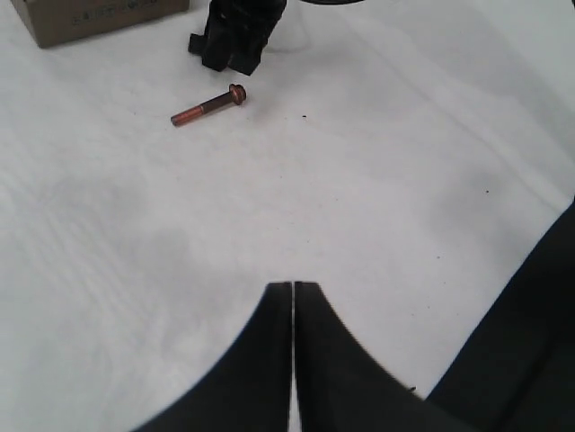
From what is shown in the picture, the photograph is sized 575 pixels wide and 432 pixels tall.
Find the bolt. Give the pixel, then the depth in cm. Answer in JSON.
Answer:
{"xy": [210, 104], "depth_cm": 42.2}

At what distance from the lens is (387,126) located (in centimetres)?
47.8

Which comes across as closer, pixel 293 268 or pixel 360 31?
pixel 293 268

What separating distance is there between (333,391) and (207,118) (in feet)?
1.26

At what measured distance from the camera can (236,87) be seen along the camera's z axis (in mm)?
430

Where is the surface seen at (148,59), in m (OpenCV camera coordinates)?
(-0.137, -0.135, 0.440)

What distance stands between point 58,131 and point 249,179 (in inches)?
6.58

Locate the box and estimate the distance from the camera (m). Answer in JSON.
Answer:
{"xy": [99, 18], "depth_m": 0.421}

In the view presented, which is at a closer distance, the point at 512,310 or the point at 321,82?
the point at 512,310

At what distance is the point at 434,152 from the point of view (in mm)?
477

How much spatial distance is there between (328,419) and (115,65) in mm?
434

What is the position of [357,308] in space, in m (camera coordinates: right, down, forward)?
(0.059, 0.094, 0.378)

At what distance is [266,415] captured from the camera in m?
0.06

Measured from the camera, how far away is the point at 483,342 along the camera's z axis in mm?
392

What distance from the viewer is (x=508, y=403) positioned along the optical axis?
1.223ft

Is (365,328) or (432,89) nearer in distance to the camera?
(365,328)

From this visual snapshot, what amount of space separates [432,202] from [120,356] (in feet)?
1.03

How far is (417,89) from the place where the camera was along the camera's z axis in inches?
20.22

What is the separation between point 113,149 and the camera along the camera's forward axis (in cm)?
38.9
